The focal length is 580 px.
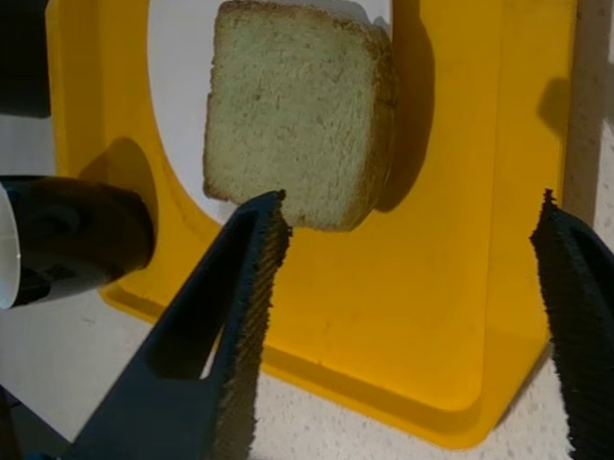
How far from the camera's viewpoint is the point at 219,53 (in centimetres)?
30.3

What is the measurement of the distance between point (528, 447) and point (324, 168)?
0.149 m

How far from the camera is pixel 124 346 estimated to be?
0.481 meters

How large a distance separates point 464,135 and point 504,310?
0.257 feet

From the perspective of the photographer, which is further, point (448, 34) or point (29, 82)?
point (29, 82)

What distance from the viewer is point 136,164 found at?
1.446ft

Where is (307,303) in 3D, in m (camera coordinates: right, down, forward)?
(0.001, 0.041, 0.324)

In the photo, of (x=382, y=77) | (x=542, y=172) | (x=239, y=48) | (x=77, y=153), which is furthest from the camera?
(x=77, y=153)

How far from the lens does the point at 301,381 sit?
1.019 feet

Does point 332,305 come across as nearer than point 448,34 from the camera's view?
No

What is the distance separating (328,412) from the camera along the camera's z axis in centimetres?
32.3

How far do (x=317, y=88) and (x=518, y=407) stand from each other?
163 mm

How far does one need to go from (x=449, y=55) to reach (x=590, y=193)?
8.5 cm

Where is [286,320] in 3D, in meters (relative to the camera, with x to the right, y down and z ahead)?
(-0.011, 0.052, 0.338)

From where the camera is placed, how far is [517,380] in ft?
0.710

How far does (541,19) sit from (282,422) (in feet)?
0.865

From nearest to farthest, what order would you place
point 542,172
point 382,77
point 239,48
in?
point 542,172 → point 382,77 → point 239,48

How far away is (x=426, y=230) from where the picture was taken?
0.264m

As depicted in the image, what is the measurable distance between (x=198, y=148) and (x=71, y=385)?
32.4 cm

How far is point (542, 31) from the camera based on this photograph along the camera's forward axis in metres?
0.195

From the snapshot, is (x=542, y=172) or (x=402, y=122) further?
(x=402, y=122)

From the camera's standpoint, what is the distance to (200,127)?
1.176 ft

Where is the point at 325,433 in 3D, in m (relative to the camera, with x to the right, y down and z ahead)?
(0.011, 0.115, 0.326)
